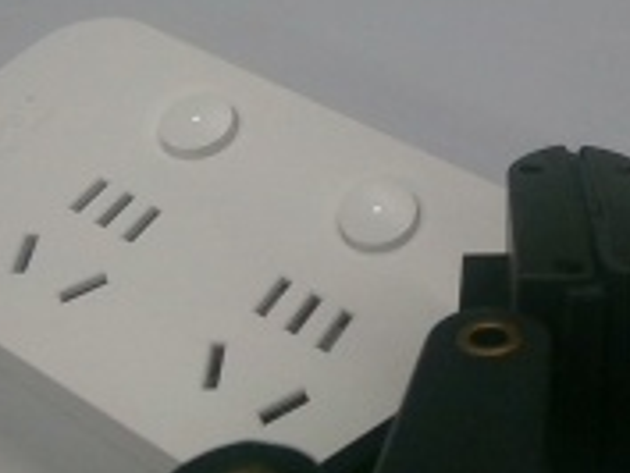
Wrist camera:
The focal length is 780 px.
closer: the surface at (8, 48) or the strip located at (112, 254): the strip located at (112, 254)
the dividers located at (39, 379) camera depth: dividers not visible
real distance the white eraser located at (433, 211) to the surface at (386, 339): not visible
